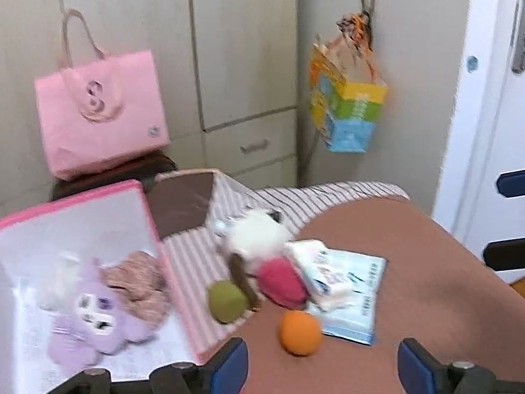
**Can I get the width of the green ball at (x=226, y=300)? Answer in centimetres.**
3.9 centimetres.

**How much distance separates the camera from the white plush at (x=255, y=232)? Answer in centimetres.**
43.8 centimetres.

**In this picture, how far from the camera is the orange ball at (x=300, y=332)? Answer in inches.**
14.7 inches.

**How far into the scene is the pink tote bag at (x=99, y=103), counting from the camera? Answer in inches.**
32.1 inches.

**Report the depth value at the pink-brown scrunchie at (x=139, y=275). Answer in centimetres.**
39.9 centimetres.

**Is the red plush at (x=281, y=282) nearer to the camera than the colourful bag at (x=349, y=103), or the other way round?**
The red plush.

